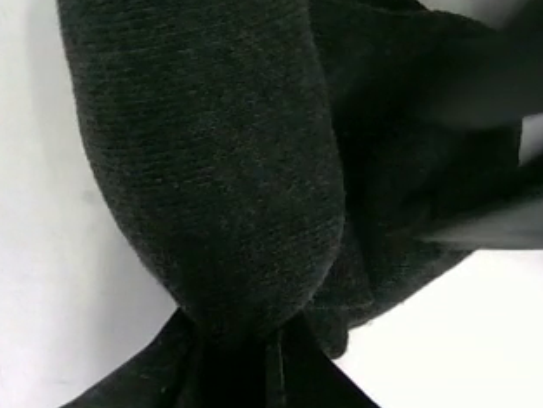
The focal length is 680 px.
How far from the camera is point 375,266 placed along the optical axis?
0.499 feet

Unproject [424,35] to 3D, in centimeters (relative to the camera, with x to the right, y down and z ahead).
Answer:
(3.0, -3.4, 13.7)

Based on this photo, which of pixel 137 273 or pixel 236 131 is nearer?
pixel 236 131

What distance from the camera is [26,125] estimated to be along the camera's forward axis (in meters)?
0.143

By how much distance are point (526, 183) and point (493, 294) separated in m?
0.090

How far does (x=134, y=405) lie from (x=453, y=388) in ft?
0.444

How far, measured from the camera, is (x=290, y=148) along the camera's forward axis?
109 millimetres

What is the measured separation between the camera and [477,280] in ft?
0.589

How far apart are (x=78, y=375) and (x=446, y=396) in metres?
0.103

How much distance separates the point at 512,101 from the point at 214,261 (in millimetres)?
57

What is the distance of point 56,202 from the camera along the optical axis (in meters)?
0.152

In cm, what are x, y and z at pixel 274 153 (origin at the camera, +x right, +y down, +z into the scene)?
(0.1, -0.8, 10.8)

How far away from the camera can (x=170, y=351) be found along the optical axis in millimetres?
103

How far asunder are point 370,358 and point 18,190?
101 mm

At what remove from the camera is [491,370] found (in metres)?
0.195

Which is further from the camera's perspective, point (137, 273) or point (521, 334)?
point (521, 334)

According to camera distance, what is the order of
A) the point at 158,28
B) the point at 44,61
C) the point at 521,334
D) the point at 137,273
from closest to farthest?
the point at 158,28
the point at 44,61
the point at 137,273
the point at 521,334

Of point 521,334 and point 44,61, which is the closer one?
point 44,61

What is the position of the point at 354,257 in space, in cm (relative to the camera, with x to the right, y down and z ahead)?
(1.8, 1.2, 14.9)

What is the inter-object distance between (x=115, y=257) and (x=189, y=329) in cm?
5.1

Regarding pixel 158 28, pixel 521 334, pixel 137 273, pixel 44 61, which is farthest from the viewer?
pixel 521 334

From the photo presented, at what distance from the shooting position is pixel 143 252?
114 millimetres

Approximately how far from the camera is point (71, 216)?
0.505 feet
